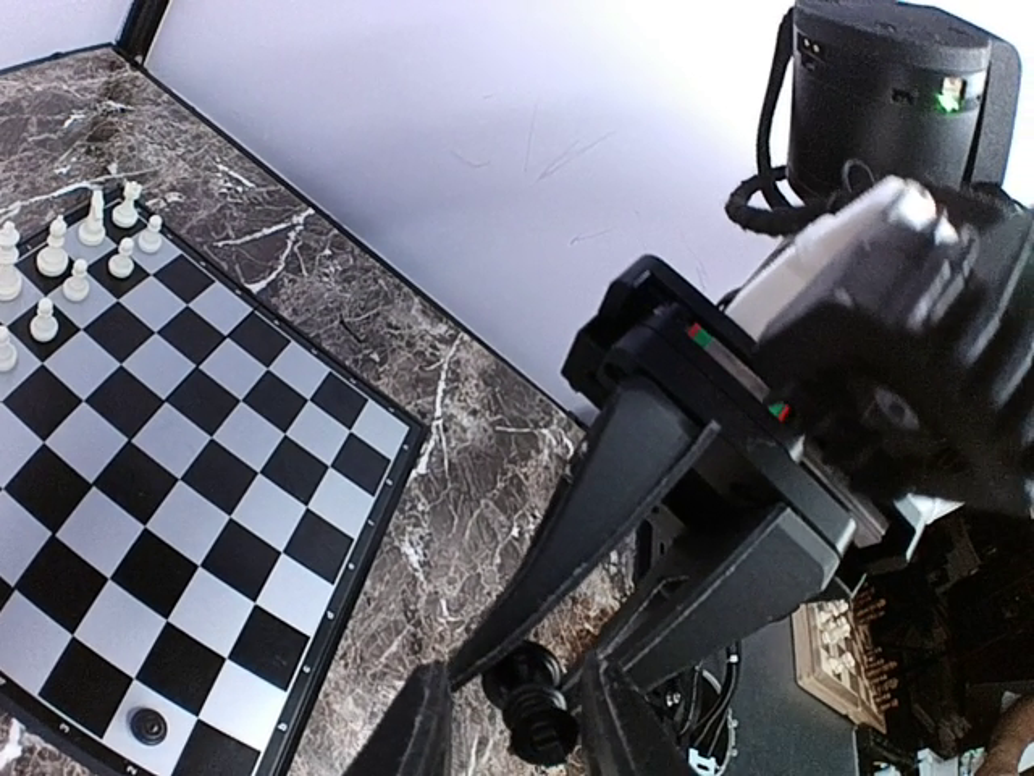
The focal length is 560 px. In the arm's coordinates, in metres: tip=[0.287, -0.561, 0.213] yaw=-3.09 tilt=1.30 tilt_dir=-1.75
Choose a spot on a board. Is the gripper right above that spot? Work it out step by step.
Board: at (202, 476)
Where the gripper would land: (517, 684)
Offset right in the image ≈ -0.058 m
Offset up in the image ≈ 0.119 m
Image right, in the arm's axes = (cos(yaw), sin(yaw)) = (cos(-3.09), sin(-3.09)) = (-0.999, -0.052)
Image up, in the arm's axes = (-sin(yaw), cos(yaw)) = (0.052, -0.999)
Move = offset right × image right + offset up × image up = -0.058 × (-0.999, -0.052) + 0.119 × (0.052, -0.999) = (0.064, -0.116) m
Goal = tip + move = (0.287, -0.561) + (0.064, -0.116) = (0.351, -0.677) m
Length of the move = √(0.064² + (-0.116)²) = 0.132 m
Lined up (within 0.02 m)? 0.132 ≥ 0.02, so no
